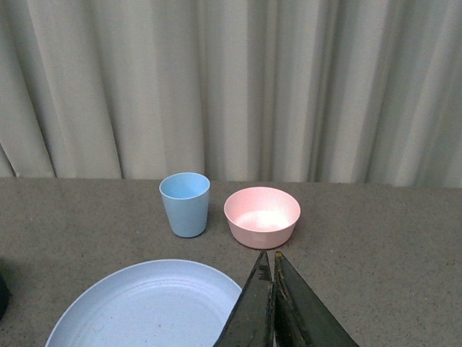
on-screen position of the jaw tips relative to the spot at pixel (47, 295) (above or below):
above
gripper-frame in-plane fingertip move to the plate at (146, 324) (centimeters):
left: 11; down: 27
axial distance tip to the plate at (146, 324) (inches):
7
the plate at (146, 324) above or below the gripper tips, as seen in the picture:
below
